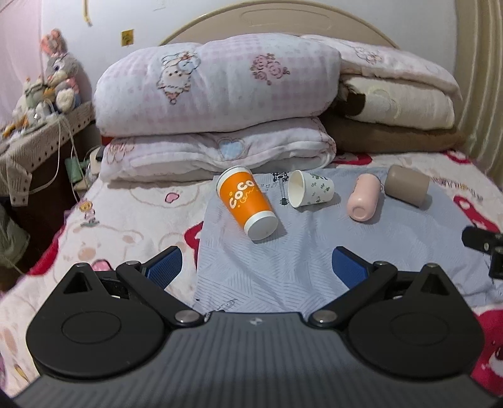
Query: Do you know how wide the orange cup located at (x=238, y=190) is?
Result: 67 mm
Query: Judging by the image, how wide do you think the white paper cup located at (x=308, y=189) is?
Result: 60 mm
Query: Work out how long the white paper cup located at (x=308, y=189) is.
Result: 97 mm
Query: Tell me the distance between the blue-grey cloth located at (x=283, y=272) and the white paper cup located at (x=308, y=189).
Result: 170 mm
